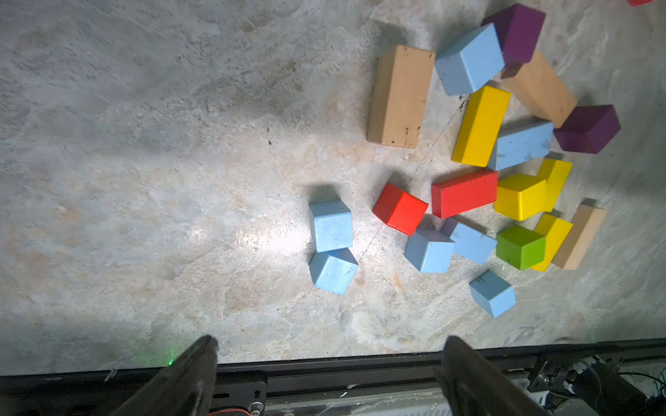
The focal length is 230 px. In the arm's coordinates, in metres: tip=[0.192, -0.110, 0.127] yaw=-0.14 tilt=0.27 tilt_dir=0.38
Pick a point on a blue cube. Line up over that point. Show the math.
Blue cube: at (470, 62)
Where the gripper would land: (297, 225)
Offset right in the image ~ 0.126 m
Offset up in the image ~ 0.118 m
Image right, in the arm's axes = (cos(yaw), sin(yaw)) = (cos(-0.14), sin(-0.14)) = (0.990, -0.140)
Image up, in the arm's axes = (-sin(yaw), cos(yaw)) = (0.140, 0.990)
Move = offset right * image right + offset up * image up = 0.126 * (0.990, -0.140) + 0.118 * (0.140, 0.990) = (0.141, 0.099) m
Target = tip + move = (0.192, -0.110) + (0.141, 0.099) = (0.333, -0.011) m
Distance to move = sqrt(0.141**2 + 0.099**2) = 0.172 m
Already lined up (within 0.02 m)? 0.172 >= 0.02, so no
